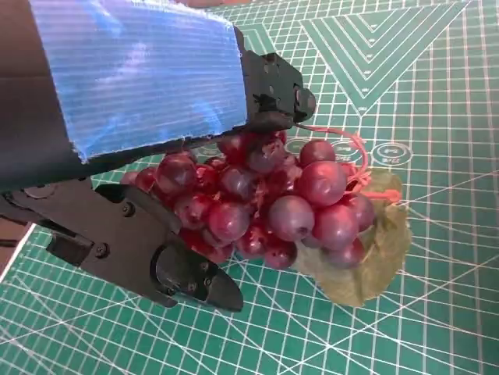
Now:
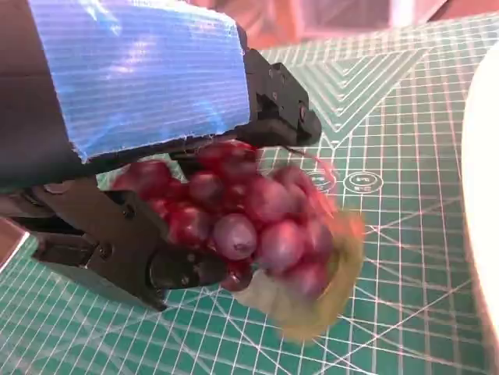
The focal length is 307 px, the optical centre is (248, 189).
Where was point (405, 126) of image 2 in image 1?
[437, 94]
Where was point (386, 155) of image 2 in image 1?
[416, 125]
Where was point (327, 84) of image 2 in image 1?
[354, 42]
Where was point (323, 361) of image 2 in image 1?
[352, 327]
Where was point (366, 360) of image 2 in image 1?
[393, 327]
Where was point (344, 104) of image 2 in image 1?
[372, 66]
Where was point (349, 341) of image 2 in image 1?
[377, 309]
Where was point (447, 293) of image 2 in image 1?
[472, 268]
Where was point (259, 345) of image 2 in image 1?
[290, 311]
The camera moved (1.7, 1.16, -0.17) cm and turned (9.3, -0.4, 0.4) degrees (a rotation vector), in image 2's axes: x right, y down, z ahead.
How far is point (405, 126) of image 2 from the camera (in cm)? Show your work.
Match in image 1: (437, 94)
Lens distortion: small
Corrected for the turn = (437, 94) rotated by (-9.3, 0.4, -0.4) degrees = (433, 145)
Disparity in x = 433 - 405 = 28 px
Pixels from centre = 433 - 248 = 185 px
Depth = (focal length * move right - pixels from centre * move ahead) / disparity = (307 * 1.7 - 185 * (-0.17)) / 28 = (521.9 - (-31.45)) / 28 = 553.35 / 28 = 19.8 cm
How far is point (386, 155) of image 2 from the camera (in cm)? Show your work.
Match in image 1: (416, 125)
Lens distortion: small
Corrected for the turn = (416, 125) rotated by (-9.3, 0.4, -0.4) degrees = (415, 174)
Disparity in x = 415 - 386 = 29 px
Pixels from centre = 415 - 248 = 167 px
Depth = (focal length * move right - pixels from centre * move ahead) / disparity = (307 * 1.7 - 167 * (-0.17)) / 29 = (521.9 - (-28.39)) / 29 = 550.29 / 29 = 19.0 cm
